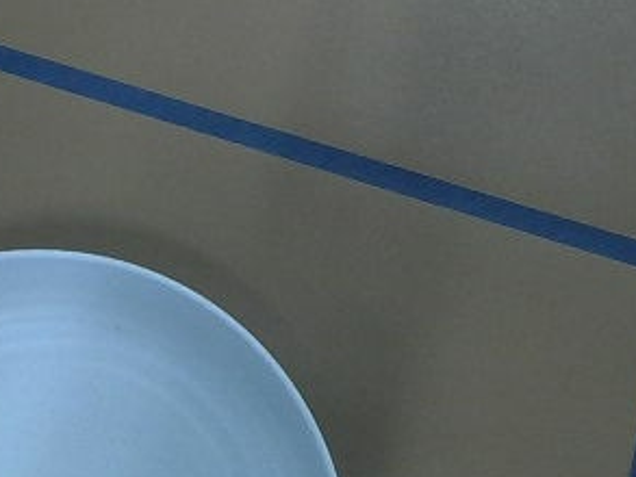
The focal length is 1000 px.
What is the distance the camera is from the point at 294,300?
0.39 m

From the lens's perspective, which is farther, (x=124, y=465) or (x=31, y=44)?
(x=31, y=44)

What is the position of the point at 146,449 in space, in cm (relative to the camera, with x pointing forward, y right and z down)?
(38.5, -6.3, 7.8)

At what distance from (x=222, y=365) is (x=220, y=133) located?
9.3 centimetres

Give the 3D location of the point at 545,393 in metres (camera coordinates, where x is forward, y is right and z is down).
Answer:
(0.384, 0.087, 0.059)

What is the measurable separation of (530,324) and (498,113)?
0.08 metres

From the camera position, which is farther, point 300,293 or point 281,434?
point 300,293

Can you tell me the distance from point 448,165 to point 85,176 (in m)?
0.14

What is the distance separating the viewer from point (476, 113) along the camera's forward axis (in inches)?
15.65

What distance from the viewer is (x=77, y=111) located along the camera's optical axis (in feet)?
1.33

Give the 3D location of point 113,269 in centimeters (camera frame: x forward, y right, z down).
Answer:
(37.3, -7.4, 1.1)

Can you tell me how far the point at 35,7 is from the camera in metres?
0.41

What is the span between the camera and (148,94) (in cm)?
40.7

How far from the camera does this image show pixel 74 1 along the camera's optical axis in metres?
0.41

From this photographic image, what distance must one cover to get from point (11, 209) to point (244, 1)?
124 mm

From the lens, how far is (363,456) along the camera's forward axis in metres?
0.39

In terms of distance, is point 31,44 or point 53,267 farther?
point 31,44

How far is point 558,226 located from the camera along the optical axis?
391 mm

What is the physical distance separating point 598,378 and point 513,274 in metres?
0.05

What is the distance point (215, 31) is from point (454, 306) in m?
0.15

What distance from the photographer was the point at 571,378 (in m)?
0.38
